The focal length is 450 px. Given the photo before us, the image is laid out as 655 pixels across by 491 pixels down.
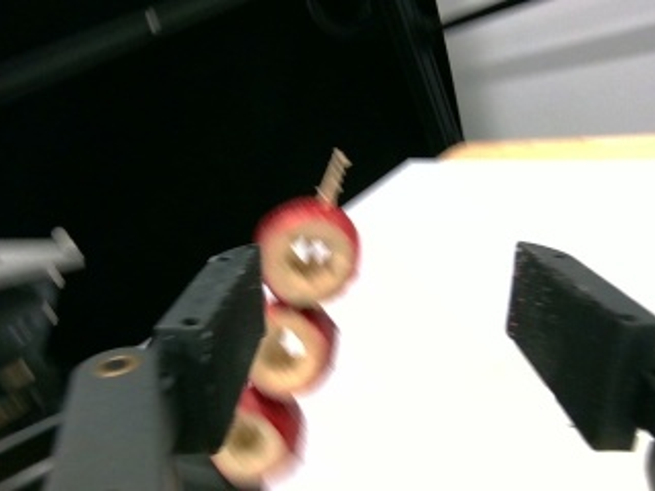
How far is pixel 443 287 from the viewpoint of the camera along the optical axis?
0.344 m

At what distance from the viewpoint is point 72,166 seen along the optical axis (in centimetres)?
113.3

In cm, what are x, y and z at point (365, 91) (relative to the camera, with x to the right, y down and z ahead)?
(13.2, -53.0, 152.2)

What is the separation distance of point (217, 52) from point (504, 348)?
1228 millimetres

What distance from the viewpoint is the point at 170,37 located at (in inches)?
46.45

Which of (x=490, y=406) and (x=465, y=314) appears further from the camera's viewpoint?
(x=465, y=314)

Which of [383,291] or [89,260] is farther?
[89,260]

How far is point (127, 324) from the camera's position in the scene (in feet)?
4.152

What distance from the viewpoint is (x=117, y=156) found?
3.868ft

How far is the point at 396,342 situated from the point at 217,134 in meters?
1.122

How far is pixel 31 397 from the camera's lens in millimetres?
166

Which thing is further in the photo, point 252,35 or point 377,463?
point 252,35

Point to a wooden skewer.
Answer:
(332, 176)

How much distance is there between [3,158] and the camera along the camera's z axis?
1.057 m

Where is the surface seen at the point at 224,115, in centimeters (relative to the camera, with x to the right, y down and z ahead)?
(-29.6, -37.5, 129.9)

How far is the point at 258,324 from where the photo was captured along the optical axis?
9.7 cm

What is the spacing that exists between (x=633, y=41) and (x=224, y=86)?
3.931 feet

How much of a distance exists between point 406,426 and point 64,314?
3.903 feet
